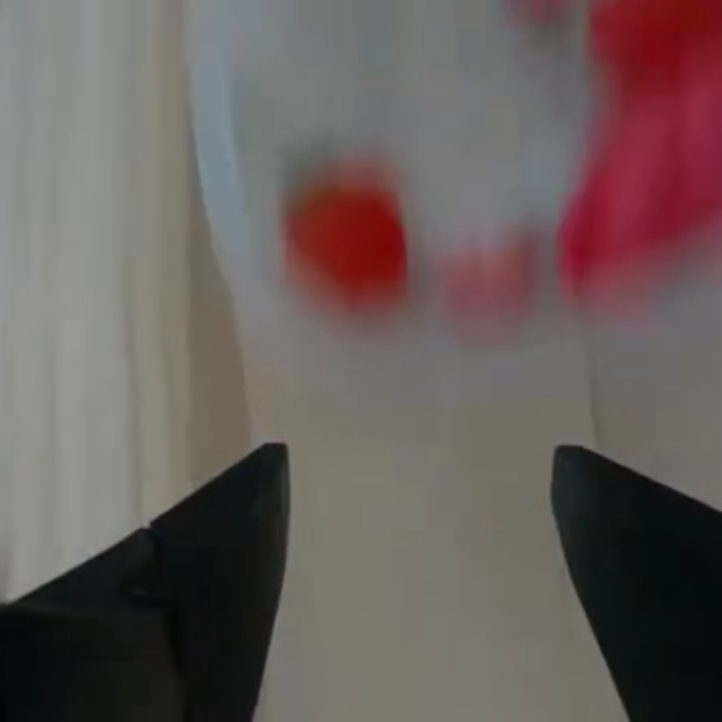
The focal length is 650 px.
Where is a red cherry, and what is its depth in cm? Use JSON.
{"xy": [347, 247], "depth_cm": 22.7}
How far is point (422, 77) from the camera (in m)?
0.230
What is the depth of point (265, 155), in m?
0.246
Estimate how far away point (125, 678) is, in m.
0.049
